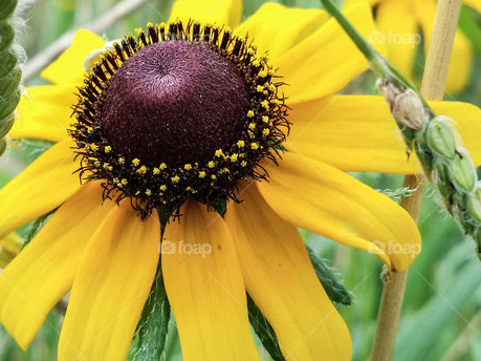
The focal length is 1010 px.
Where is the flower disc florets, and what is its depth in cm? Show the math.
Location: (177, 117)
Edge pixels: (74, 142), (280, 93)
Span in pixels = √((280 - 74)² + (142 - 93)²) = 212 px
Actual span ≈ 2.0 cm
Depth = focal length × actual span / span in pixels = 1010 × 2.0 / 212 = 9.5 cm
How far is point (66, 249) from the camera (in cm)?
9.1
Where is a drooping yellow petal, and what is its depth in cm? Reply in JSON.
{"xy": [212, 324], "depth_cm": 8.5}
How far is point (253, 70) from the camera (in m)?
0.100
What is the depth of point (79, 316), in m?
0.086
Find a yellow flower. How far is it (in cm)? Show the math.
Location: (214, 192)
Edge pixels: (21, 343), (373, 28)
Span in pixels = √((373 - 21)² + (343 - 28)²) = 472 px
Actual span ≈ 4.4 cm
Depth = focal length × actual span / span in pixels = 1010 × 4.4 / 472 = 9.4 cm
